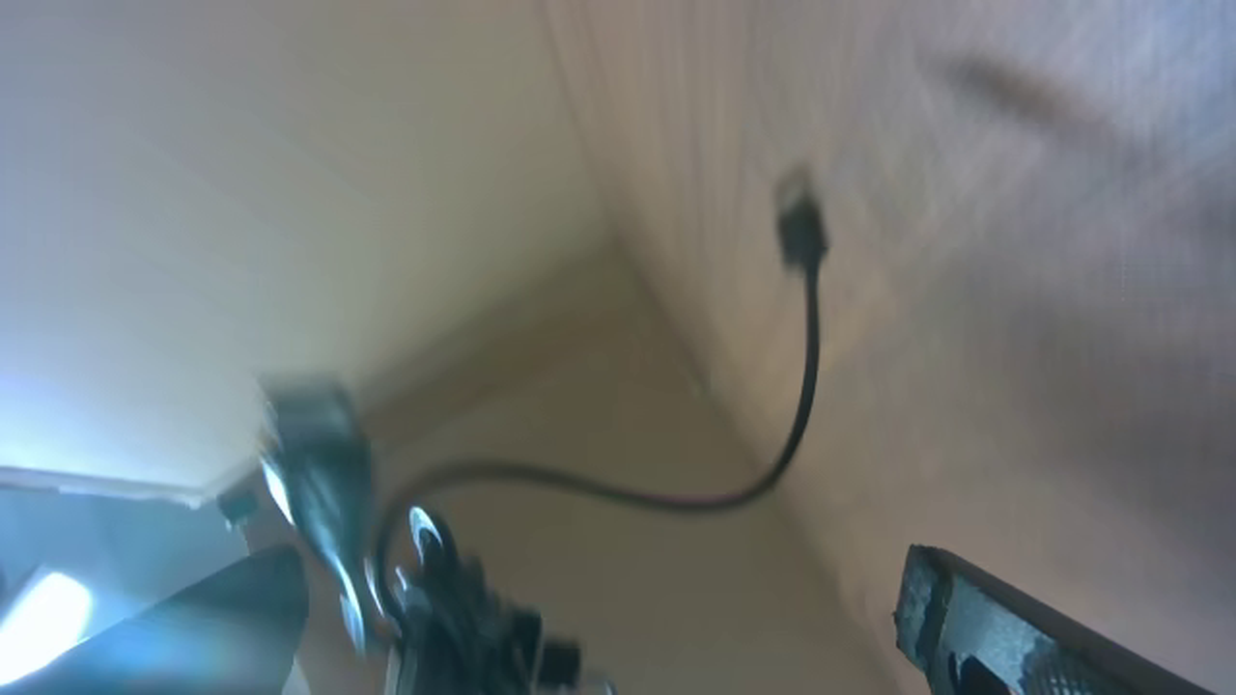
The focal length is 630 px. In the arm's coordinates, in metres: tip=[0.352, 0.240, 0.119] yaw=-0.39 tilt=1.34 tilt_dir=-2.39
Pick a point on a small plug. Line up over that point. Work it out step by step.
Small plug: pixel (800, 219)
Where the gripper would land: right of the image
Error right in the image: about -0.047 m
Error up in the image: about -0.193 m
Image right, in the arm's axes = (cos(yaw), sin(yaw)) = (cos(-0.39), sin(-0.39)) = (0.925, -0.380)
Image up, in the arm's axes = (-sin(yaw), cos(yaw)) = (0.380, 0.925)
Move = error right * image right + error up * image up = -0.047 * (0.925, -0.380) + (-0.193) * (0.380, 0.925) = (-0.117, -0.161) m
New position = tip + move = (0.352, 0.240) + (-0.117, -0.161) = (0.235, 0.079) m
Distance to move = sqrt((-0.117)^2 + (-0.161)^2) = 0.199 m
Lined up before moving (within 0.02 m)? 0.199 >= 0.02, so no
